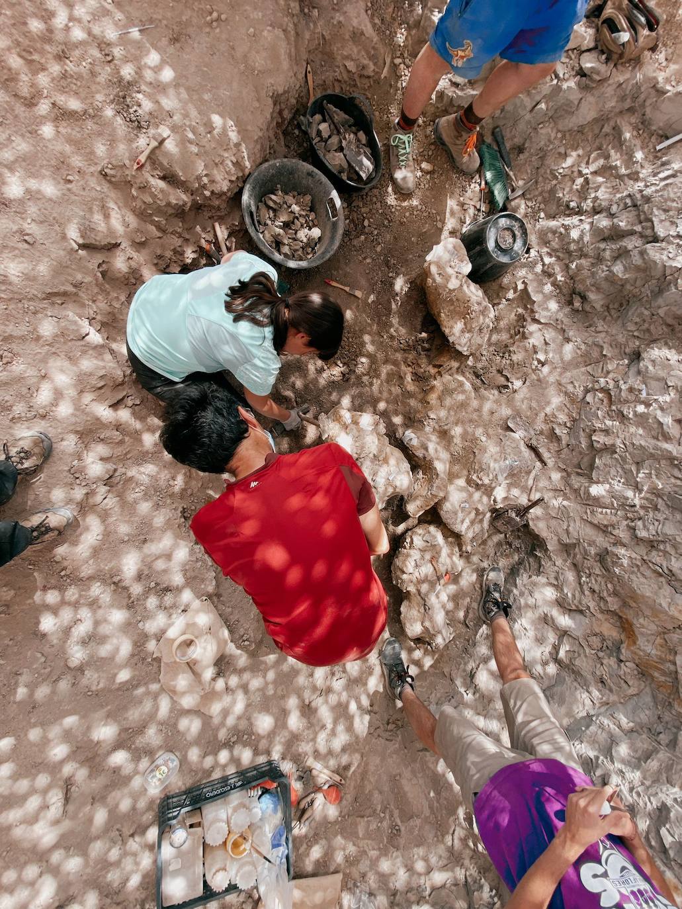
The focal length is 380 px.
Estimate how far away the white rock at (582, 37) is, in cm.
325.6
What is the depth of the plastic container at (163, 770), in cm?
234.2
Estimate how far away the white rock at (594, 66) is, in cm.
327.9
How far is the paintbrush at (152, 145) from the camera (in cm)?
243.8
